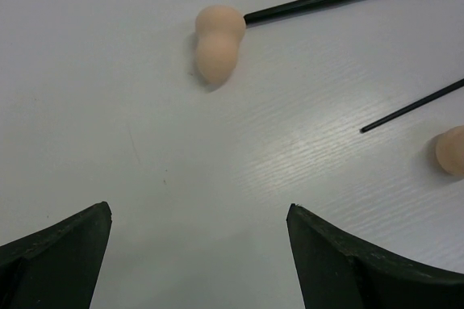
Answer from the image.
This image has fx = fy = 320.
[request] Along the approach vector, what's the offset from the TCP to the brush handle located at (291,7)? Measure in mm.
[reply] 192
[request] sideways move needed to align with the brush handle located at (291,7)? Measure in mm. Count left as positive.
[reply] -74
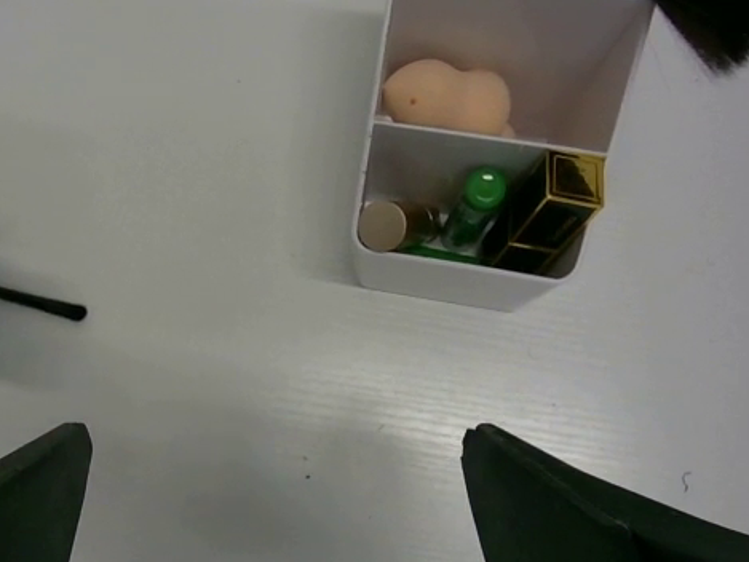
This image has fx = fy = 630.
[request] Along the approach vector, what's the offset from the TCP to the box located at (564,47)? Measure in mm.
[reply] 178
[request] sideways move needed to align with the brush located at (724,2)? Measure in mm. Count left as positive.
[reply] -144
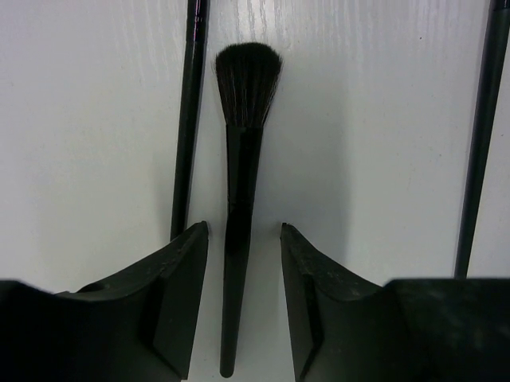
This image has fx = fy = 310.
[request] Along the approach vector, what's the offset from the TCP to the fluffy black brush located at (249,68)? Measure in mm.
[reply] 30
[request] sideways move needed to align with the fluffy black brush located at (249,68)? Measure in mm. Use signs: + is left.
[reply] -4
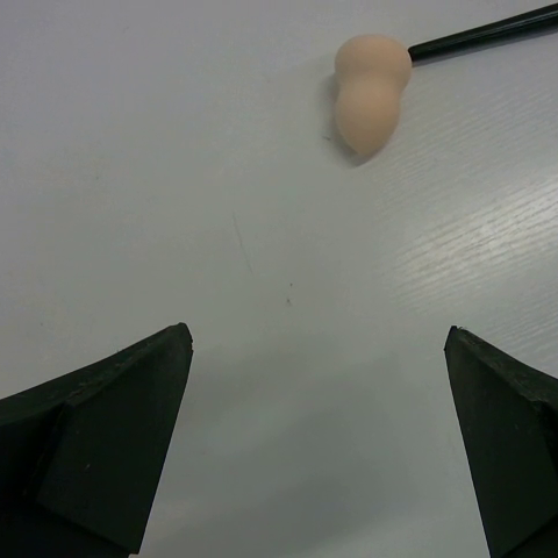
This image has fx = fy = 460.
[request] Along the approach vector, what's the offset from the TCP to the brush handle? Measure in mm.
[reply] 181
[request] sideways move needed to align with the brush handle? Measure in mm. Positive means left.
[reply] -99
